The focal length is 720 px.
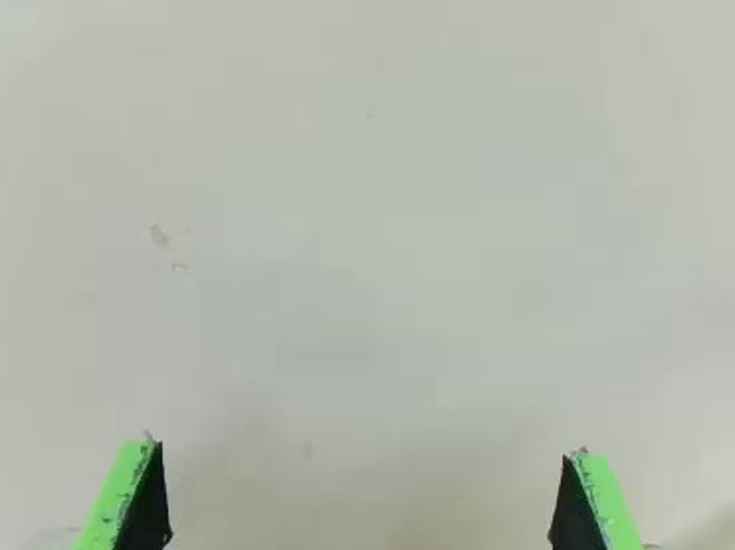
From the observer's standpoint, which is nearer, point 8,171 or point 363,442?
point 363,442

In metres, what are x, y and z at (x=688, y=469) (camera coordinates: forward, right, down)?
(0.224, 0.111, 0.066)

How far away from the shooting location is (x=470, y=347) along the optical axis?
0.24m

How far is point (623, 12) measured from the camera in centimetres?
24.5

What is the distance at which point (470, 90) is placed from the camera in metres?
0.25

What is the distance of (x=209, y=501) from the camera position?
23.8cm

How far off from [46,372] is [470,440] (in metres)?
0.16

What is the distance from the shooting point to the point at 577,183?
9.43 inches

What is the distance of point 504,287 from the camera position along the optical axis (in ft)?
0.78

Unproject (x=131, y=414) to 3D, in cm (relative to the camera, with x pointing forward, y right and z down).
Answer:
(24.4, -8.4, 5.0)

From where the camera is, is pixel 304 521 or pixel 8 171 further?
pixel 8 171

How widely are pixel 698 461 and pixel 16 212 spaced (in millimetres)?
269

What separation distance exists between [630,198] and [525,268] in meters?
0.04

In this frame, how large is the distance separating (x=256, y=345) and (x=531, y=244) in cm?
10.0

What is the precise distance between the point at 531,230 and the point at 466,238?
0.89 inches

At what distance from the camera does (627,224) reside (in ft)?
0.78

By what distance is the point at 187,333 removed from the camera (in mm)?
246

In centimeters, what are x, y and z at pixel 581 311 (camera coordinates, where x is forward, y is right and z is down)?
(23.4, 7.2, 1.2)

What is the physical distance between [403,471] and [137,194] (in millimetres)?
137

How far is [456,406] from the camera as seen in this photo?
23.4cm
